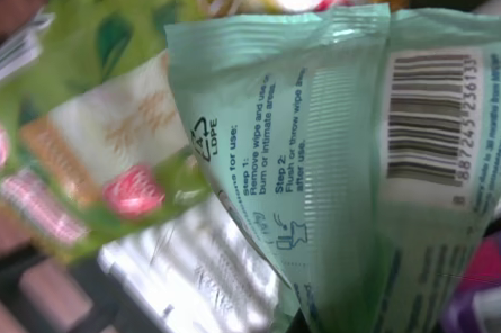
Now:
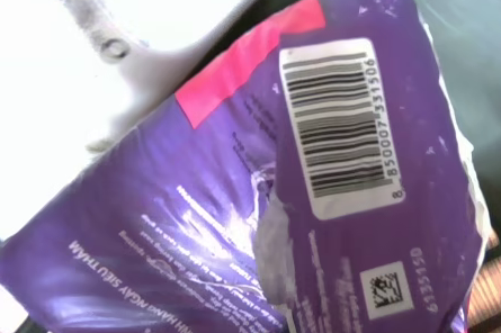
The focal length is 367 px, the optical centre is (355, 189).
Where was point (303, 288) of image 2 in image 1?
moved
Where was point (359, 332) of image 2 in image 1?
moved
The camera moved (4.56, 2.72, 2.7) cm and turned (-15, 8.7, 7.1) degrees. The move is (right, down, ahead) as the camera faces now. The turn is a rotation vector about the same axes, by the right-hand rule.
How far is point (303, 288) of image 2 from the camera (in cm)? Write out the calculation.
In image 1: it moved, so can't triangulate
Depth: about 6.4 cm
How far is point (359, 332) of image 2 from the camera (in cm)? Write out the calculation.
In image 1: it moved, so can't triangulate
Depth: about 6.0 cm
